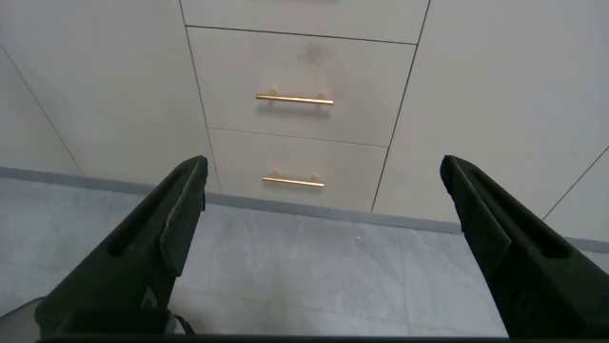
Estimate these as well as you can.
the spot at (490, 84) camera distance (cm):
58.9
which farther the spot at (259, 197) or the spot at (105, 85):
spot at (259, 197)
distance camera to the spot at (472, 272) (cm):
79.4
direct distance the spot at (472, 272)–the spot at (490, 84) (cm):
48.1
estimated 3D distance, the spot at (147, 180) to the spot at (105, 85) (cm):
33.6
